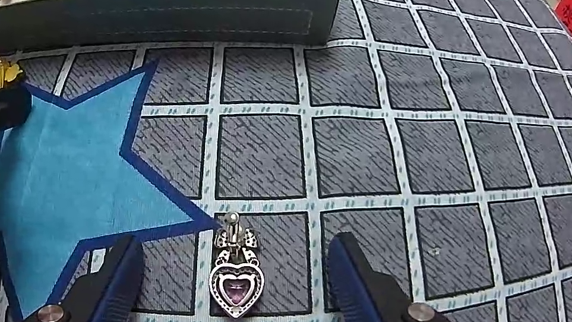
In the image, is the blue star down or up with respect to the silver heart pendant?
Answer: Up.
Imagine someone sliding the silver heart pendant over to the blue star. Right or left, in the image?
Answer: Left.
